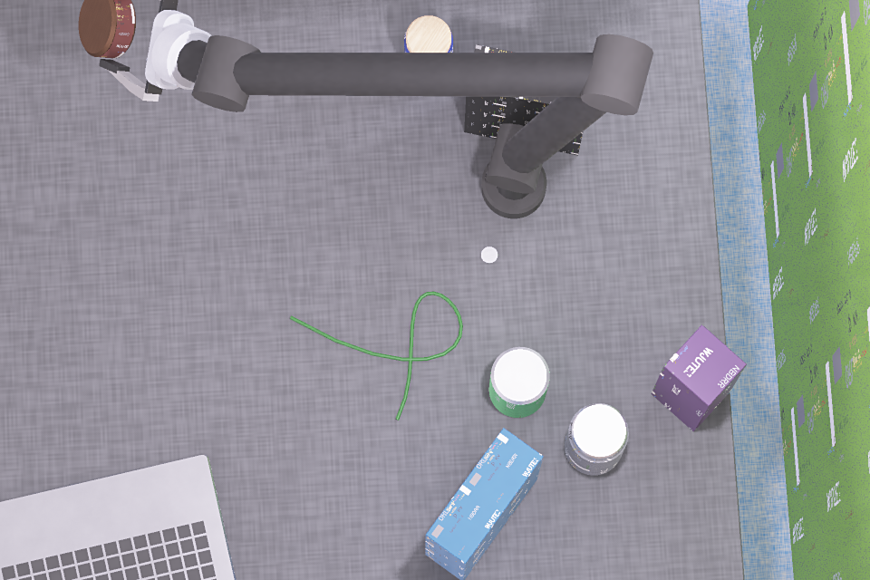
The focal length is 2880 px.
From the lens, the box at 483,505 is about 3.48 metres away.
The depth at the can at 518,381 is 3.61 metres.
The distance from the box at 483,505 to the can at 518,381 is 0.20 metres.
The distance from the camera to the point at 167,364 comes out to 3.72 metres.
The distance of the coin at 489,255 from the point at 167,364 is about 0.44 metres.
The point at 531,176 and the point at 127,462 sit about 0.64 metres from each other.
